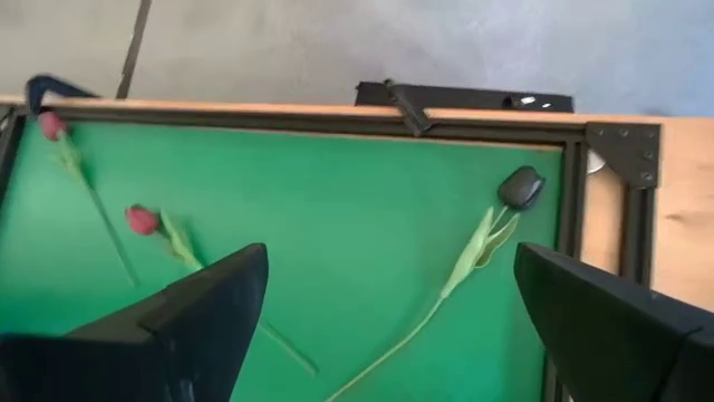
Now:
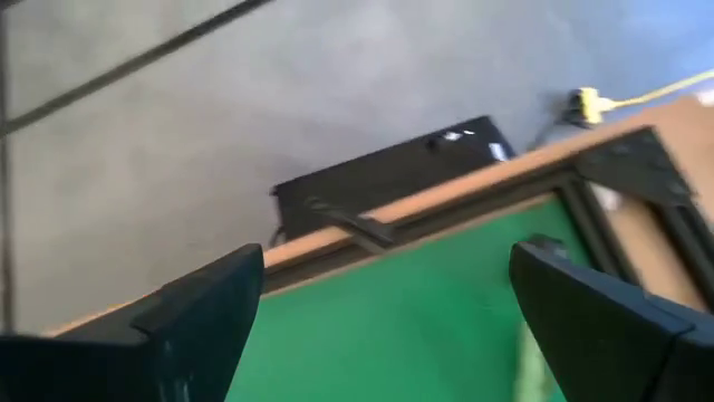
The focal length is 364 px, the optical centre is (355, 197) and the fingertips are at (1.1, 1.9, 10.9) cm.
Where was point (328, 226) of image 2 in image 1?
[390, 106]
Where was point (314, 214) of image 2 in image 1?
[387, 91]
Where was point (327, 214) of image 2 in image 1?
[396, 96]
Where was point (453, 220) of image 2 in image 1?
[479, 135]
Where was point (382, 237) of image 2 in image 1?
[423, 126]
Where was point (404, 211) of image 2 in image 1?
[449, 115]
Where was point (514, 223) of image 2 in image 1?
[521, 155]
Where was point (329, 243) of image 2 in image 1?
[385, 116]
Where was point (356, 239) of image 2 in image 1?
[405, 119]
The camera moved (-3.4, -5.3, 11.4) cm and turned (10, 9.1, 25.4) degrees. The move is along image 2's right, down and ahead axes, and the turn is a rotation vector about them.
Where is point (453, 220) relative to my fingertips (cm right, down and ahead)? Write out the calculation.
Match in image 1: (479, 135)
Lens distortion: small
Without the rotation = (479, 135) rotated by (-10, -9.1, -25.4) degrees = (394, 166)
Disparity in x = 394 − 453 = -59 px
Pixels from centre = 394 − 355 = 39 px
Depth = (focal length × move right − pixels from centre × move ahead) / disparity = (364 × (-3.4) − 39 × 11.4) / (-59) = (-1237.6 − 444.6) / (-59) = -1682.2 / (-59) = 28.5 cm
Right of the camera = (x − centre x) × depth / focal length = (453 − 355) × 28.5 / 364 = 7.7 cm
Down from the camera = (y − centre y) × depth / focal length = (220 − 197) × 28.5 / 364 = 1.8 cm
From the fingertips = (right, down, depth) − fingertips = (7.7, 1.8, 28.5) − (1.1, 1.9, 10.9) = (6.6, -0.1, 17.6) cm
Between the fingers? no
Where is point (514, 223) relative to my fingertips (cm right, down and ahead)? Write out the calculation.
Match in image 1: (521, 155)
Lens distortion: small
Without the rotation = (521, 155) rotated by (-10, -9.1, -25.4) degrees = (437, 167)
Disparity in x = 437 − 514 = -77 px
Pixels from centre = 437 − 355 = 82 px
Depth = (focal length × move right − pixels from centre × move ahead) / disparity = (364 × (-3.4) − 82 × 11.4) / (-77) = (-1237.6 − 934.8) / (-77) = -2172.4 / (-77) = 28.2 cm
Right of the camera = (x − centre x) × depth / focal length = (514 − 355) × 28.2 / 364 = 12.3 cm
Down from the camera = (y − centre y) × depth / focal length = (223 − 197) × 28.2 / 364 = 2.0 cm
From the fingertips = (right, down, depth) − fingertips = (12.3, 2.0, 28.2) − (1.1, 1.9, 10.9) = (11.2, 0.1, 17.3) cm
Between the fingers? no
